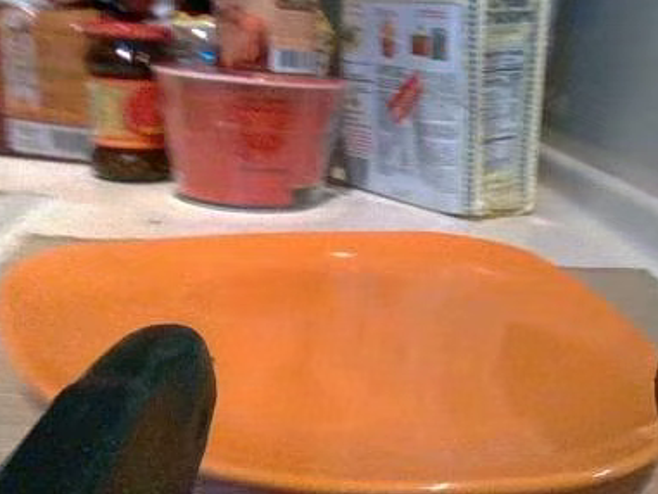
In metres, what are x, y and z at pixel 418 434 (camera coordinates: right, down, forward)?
(0.025, 0.052, 0.186)

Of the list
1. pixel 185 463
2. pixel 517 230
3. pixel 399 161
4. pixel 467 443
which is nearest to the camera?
pixel 185 463

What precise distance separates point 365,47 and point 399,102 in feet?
0.163

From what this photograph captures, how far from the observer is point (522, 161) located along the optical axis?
0.494 meters

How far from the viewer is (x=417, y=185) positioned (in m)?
0.506

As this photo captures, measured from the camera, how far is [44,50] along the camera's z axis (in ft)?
1.802

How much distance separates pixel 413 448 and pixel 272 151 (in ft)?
0.982

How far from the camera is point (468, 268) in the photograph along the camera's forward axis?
12.91 inches

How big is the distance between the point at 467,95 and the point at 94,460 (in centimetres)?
42.4

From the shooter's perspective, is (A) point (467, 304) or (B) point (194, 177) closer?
(A) point (467, 304)

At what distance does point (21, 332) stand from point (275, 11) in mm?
275

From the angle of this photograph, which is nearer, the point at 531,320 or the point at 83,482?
the point at 83,482

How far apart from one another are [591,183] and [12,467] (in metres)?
0.513

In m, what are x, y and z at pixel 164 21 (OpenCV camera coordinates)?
(-0.124, -0.171, 0.551)

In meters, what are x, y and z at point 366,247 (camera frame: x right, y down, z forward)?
(0.020, 0.001, 0.350)

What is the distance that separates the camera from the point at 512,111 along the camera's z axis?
47.8 cm

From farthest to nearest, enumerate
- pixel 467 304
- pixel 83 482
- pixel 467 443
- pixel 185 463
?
pixel 467 304
pixel 467 443
pixel 185 463
pixel 83 482

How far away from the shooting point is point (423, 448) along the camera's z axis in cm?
17.9

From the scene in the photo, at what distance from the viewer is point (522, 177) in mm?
498

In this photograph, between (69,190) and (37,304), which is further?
(69,190)

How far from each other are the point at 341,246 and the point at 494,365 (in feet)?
0.434

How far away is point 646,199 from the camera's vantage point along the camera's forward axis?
43.1 centimetres

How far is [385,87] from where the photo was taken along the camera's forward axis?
1.661 ft
